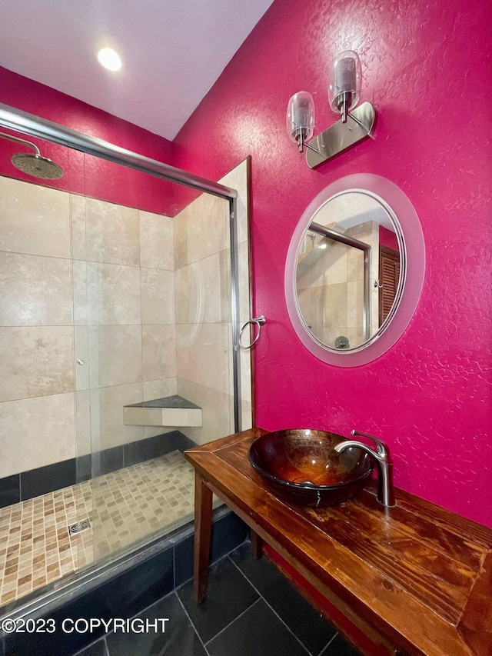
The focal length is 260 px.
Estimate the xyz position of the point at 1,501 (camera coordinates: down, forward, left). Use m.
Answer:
(1.03, 1.56, 1.45)

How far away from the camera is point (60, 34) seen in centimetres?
138

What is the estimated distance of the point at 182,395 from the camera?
6.57ft

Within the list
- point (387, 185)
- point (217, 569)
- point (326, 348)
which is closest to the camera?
point (387, 185)

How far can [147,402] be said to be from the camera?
188 centimetres

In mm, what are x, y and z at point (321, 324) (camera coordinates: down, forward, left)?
(-13, 1070, -308)

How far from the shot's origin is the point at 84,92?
5.67 feet

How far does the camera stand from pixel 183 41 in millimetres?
1430

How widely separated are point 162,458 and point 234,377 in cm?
91

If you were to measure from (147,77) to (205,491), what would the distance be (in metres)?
2.33

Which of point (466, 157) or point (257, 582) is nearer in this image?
point (466, 157)

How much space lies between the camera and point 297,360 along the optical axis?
1188mm

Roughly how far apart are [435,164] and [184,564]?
1.84 m

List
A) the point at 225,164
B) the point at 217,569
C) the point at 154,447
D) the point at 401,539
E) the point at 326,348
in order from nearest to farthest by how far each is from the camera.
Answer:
the point at 401,539 < the point at 326,348 < the point at 217,569 < the point at 225,164 < the point at 154,447

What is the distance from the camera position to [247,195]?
1.42 meters

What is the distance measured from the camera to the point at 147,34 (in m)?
1.39

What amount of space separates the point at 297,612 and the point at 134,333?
169cm

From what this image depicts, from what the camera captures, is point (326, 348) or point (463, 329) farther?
point (326, 348)

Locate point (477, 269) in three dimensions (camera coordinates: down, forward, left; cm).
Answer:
(-15, 69, -61)

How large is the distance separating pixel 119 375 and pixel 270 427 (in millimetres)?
1069

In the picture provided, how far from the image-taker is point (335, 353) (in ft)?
3.38

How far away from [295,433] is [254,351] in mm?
518
